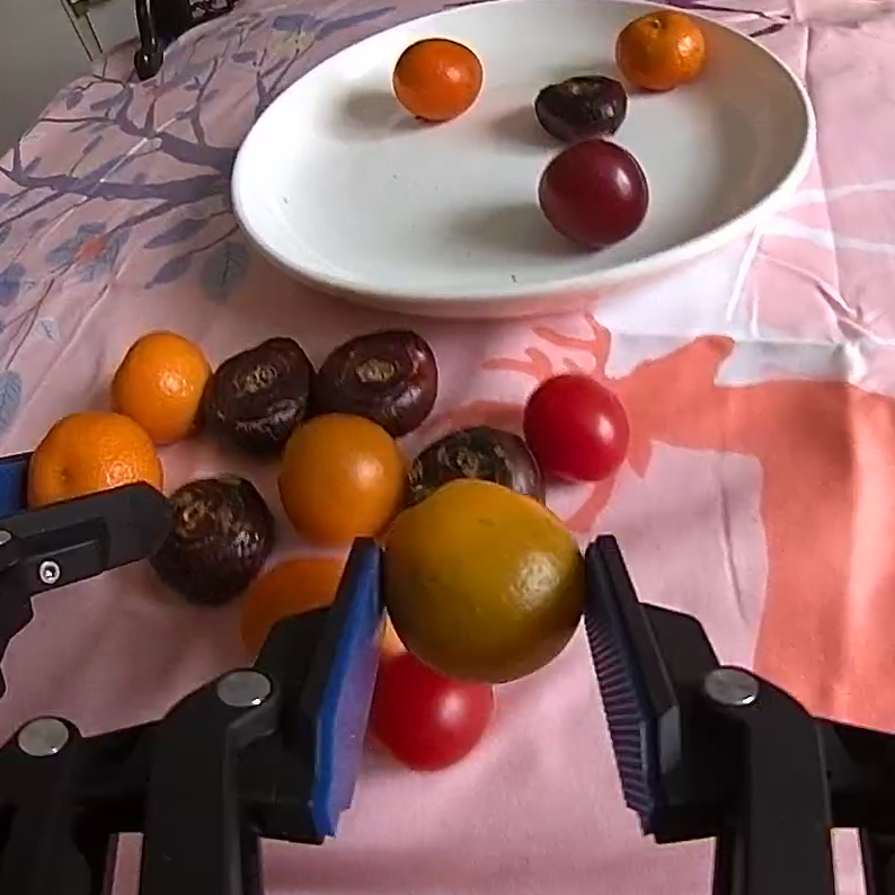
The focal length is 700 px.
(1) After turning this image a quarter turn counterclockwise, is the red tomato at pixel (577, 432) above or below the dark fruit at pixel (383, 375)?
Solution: Above
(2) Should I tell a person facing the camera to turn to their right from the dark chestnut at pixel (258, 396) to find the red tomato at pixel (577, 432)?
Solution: No
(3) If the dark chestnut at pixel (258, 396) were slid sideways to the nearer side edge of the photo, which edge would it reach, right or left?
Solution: Left
